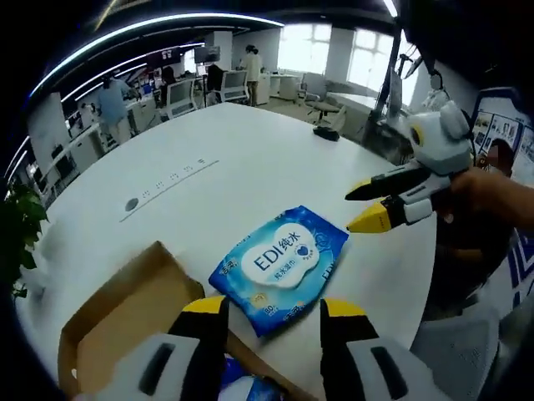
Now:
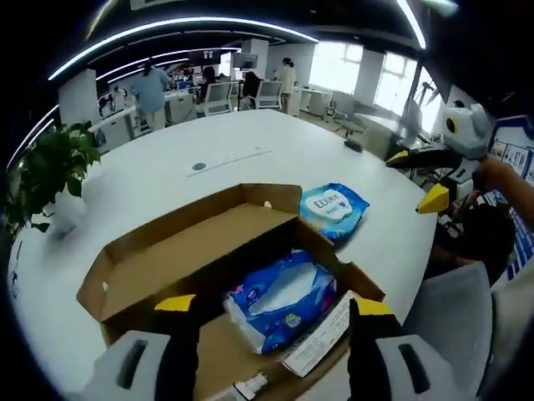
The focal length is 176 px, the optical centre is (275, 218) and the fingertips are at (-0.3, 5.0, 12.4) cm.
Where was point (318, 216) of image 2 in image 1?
[261, 286]
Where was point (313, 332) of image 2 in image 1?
out of view
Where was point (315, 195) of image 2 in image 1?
[259, 244]
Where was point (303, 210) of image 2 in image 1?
[237, 278]
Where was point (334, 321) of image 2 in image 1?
out of view
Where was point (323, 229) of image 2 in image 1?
[267, 309]
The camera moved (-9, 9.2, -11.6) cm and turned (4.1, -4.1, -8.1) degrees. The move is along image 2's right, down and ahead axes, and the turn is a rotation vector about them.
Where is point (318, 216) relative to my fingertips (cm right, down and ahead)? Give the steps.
In image 1: (261, 286)
Lens distortion: small
Without the rotation = (261, 286) rotated by (-4.1, 4.1, 8.1) degrees = (263, 299)
Shift in y = 299 - 216 = 83 px
Pixels from centre = 299 - 218 = 81 px
Depth = (focal length * move down - pixels from centre * move ahead) / shift = (176 * 9.2 - 81 * (-11.6)) / 83 = (1619.2 - (-939.6)) / 83 = 2558.8 / 83 = 30.8 cm
Right of the camera ~ 7.7 cm
Down from the camera ~ -0.2 cm
From the fingertips = (right, down, depth) - fingertips = (7.7, -0.2, 30.8) - (-0.3, 5.0, 12.4) = (8.0, -5.2, 18.4) cm
Would closing now pinch that exact spot? no
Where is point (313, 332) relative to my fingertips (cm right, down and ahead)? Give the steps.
In image 1: out of view, so can't triangulate
Depth by eye ~ 15.1 cm
Right of the camera ~ 3.9 cm
Down from the camera ~ 11.8 cm
From the fingertips = (right, down, depth) - fingertips = (3.9, 11.8, 15.1) - (-0.3, 5.0, 12.4) = (4.2, 6.8, 2.7) cm
Would closing now pinch that exact spot? no
